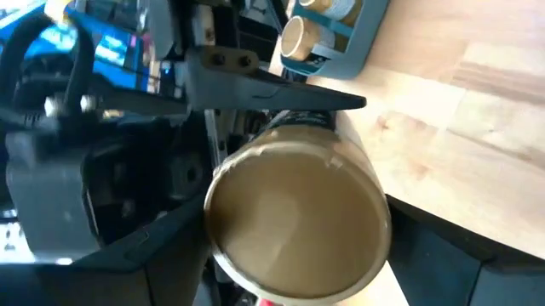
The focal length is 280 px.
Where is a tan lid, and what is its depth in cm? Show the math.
Position in the image: (298, 220)
Edge pixels: (208, 228), (387, 217)
Apparent size = √((387 − 208)² + (228 − 217)²) = 179 px
True size ≈ 5.5 cm
Distance from the camera = focal length × true size ÷ apparent size = 280 × 5.5 ÷ 179 = 8.6 cm
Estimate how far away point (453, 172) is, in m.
0.30
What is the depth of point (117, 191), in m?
0.12
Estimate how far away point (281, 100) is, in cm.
12.2
